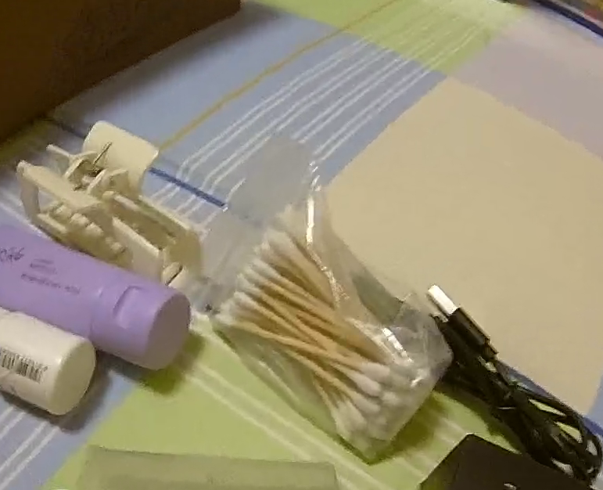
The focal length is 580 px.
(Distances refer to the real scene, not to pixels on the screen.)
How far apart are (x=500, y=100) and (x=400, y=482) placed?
0.24 metres

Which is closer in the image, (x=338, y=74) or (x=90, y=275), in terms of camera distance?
(x=90, y=275)

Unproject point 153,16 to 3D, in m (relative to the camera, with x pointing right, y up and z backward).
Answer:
(-0.079, 0.135, -0.314)

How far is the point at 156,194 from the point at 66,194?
2.43 inches

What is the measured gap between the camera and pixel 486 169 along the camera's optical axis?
11.32 inches

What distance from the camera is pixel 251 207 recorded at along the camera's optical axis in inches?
7.99

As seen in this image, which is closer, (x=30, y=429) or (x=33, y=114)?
(x=30, y=429)

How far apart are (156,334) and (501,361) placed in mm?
129

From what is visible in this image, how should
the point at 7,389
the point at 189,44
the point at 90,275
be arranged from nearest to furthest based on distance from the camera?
the point at 7,389, the point at 90,275, the point at 189,44

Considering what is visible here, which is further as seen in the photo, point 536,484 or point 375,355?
point 375,355

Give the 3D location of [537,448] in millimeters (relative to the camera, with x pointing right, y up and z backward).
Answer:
(85, -66, -184)

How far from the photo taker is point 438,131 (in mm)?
303

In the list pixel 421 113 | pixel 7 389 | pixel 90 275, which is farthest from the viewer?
pixel 421 113

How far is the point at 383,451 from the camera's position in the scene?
186 millimetres

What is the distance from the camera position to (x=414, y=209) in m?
0.26

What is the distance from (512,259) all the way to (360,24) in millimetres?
204

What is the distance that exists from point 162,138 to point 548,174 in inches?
7.84

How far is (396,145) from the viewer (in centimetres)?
29.1

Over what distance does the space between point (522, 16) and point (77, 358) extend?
0.42 m

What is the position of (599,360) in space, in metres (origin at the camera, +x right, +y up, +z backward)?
(0.127, -0.042, -0.220)

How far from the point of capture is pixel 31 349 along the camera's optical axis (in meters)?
0.17

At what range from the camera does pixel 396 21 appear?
1.261ft

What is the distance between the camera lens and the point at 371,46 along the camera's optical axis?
35.6 centimetres
